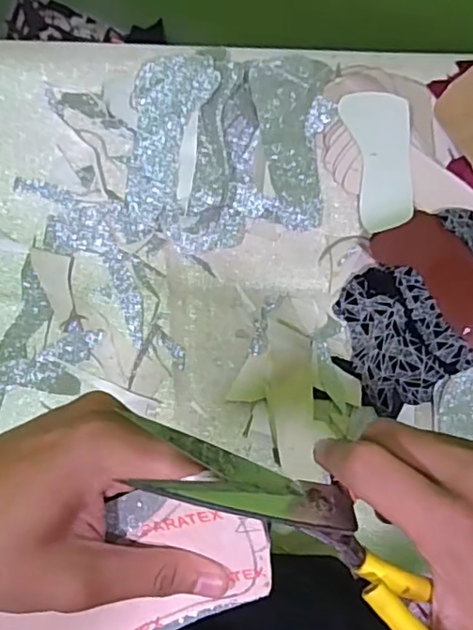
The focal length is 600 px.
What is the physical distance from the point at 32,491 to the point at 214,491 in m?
0.067

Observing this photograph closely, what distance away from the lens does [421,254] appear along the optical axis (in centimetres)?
67.3

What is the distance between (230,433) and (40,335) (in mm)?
231

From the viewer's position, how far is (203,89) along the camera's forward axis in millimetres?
696

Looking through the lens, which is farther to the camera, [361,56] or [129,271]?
[361,56]

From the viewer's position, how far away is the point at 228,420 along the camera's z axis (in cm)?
66.2

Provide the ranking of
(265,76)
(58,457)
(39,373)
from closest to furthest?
(58,457) < (39,373) < (265,76)

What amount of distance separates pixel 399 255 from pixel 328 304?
9.2 cm

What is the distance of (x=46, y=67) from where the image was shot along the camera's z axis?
71.1 cm

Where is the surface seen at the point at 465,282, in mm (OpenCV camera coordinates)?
(248, -33, 666)

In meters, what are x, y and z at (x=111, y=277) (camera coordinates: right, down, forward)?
(-0.137, -0.038, 0.678)

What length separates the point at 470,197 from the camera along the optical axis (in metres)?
0.708

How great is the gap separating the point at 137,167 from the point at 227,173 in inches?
3.90

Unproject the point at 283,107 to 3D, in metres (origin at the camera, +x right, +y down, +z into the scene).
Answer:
(0.053, -0.228, 0.718)

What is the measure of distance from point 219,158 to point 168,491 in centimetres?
54.8

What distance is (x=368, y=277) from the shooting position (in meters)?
0.687

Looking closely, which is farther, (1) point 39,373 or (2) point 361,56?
(2) point 361,56

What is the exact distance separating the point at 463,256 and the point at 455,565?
501 mm

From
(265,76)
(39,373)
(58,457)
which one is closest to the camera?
(58,457)

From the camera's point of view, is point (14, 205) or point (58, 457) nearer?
point (58, 457)

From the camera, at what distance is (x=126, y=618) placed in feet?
0.814

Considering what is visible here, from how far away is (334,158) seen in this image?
2.352ft

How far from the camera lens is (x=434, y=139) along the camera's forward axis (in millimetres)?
736
